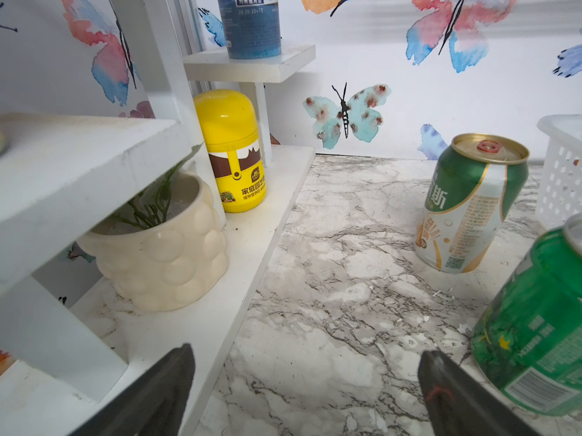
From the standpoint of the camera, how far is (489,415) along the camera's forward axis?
59 millimetres

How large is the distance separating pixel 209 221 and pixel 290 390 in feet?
0.44

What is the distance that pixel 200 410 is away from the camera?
16.6cm

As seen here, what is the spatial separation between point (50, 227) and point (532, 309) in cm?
21.5

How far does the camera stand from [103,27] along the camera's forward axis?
1.058 ft

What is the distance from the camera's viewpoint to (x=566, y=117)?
24.7cm

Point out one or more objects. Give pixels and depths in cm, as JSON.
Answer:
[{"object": "green-and-white can", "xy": [470, 204], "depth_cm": 18.7}, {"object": "bright green can", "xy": [563, 320], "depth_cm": 11.2}, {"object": "cream pot", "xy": [163, 249], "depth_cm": 17.7}]

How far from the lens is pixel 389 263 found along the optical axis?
253 millimetres

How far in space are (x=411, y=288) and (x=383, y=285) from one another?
0.03m

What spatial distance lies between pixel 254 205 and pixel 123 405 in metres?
0.25

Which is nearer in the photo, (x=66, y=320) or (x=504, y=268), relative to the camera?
(x=66, y=320)

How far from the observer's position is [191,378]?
6.73 inches

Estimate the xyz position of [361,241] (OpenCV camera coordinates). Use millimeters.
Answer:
(82, 26, 279)

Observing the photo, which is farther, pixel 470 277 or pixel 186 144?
pixel 470 277

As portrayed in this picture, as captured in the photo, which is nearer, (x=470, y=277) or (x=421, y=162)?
(x=470, y=277)

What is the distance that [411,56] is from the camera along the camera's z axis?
378mm

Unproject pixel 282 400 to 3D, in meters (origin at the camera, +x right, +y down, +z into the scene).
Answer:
(-0.005, 0.119, 0.169)

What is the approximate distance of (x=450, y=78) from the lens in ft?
1.24
